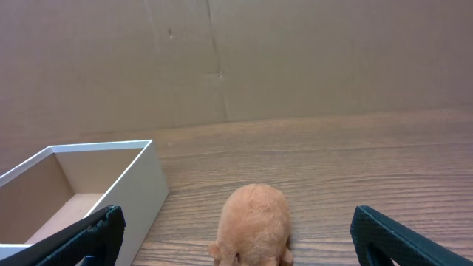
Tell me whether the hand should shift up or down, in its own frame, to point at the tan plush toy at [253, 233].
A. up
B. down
B. down
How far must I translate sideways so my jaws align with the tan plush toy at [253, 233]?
right 0.017 meters
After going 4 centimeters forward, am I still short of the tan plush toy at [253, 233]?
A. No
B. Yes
B. Yes
